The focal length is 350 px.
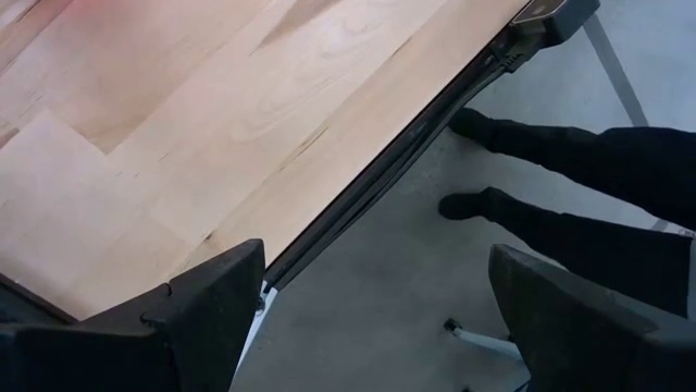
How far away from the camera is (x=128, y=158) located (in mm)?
247

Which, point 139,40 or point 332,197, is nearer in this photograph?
point 139,40

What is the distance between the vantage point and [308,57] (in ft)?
0.88

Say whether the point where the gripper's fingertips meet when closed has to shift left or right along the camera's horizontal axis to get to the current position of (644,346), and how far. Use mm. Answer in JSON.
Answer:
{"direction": "right", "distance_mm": 40}

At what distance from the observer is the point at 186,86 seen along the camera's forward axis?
0.25 metres

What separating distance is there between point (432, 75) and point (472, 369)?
1563 millimetres

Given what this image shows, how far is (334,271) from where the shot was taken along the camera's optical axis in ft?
4.04

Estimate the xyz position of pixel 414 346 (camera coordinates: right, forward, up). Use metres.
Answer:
(0.258, 1.409, -0.593)

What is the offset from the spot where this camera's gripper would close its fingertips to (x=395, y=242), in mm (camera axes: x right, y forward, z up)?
(152, 1169, -138)

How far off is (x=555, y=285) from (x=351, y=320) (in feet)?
4.23

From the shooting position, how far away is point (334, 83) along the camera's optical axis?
279mm

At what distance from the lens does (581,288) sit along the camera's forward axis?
0.08m

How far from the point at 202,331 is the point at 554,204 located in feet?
5.41

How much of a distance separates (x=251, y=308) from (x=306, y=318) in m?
1.21

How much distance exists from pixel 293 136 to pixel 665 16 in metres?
1.91

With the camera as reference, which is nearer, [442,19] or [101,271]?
[101,271]

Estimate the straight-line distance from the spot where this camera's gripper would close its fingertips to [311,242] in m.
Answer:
0.20

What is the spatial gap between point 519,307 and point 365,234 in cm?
114.9

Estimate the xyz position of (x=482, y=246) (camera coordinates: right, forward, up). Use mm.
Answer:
(523, 1396, -190)

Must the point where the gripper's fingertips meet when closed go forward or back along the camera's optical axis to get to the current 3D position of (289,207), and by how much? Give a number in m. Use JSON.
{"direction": "forward", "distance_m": 0.179}

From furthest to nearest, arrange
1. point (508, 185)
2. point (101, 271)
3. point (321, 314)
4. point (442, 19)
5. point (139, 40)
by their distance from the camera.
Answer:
point (508, 185), point (321, 314), point (442, 19), point (101, 271), point (139, 40)

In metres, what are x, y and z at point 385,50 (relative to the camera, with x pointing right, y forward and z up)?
(0.028, 0.284, 0.120)

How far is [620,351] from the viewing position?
0.06 metres

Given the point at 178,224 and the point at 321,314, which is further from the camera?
the point at 321,314

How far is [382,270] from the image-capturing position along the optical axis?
1288 millimetres

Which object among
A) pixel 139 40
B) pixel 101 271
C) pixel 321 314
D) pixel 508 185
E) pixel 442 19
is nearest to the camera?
pixel 139 40

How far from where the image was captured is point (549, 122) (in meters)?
1.37
